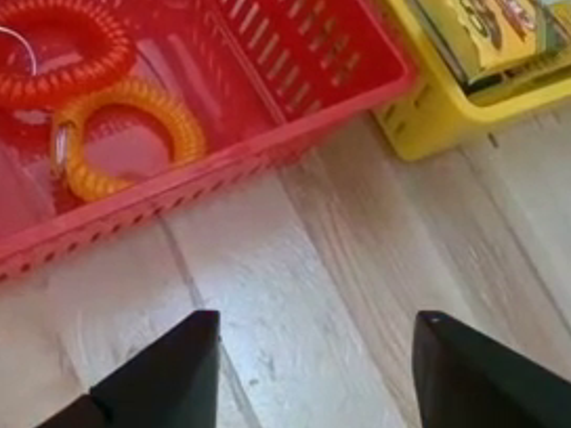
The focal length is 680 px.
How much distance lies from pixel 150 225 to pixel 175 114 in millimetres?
38

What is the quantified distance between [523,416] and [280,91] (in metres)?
0.188

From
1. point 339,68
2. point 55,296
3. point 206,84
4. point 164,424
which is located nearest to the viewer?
point 164,424

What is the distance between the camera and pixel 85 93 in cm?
21.3

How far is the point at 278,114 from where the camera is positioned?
0.810ft

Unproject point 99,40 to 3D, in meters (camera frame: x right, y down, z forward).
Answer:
(-0.061, -0.057, 0.220)

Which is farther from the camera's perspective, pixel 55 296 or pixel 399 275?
pixel 399 275

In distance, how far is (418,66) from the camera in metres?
0.208

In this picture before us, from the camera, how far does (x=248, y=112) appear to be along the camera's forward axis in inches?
9.65

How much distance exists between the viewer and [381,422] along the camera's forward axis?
218mm

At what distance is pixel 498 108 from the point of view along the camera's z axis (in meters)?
0.205

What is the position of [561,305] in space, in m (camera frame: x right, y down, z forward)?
(0.102, 0.034, 0.258)

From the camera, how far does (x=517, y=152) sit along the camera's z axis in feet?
0.920

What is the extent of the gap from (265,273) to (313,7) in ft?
0.288

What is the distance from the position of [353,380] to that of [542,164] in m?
0.127

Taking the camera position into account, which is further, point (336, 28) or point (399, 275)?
point (399, 275)

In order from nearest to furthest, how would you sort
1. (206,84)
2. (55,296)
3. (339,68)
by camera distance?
1. (55,296)
2. (339,68)
3. (206,84)

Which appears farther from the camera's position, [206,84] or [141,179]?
[206,84]

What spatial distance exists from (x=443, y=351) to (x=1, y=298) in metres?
0.147

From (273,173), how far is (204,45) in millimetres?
55

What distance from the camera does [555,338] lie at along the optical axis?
0.824 feet

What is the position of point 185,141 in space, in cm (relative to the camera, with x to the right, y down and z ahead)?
(-3.3, -2.4, 22.5)

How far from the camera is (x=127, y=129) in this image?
226 mm
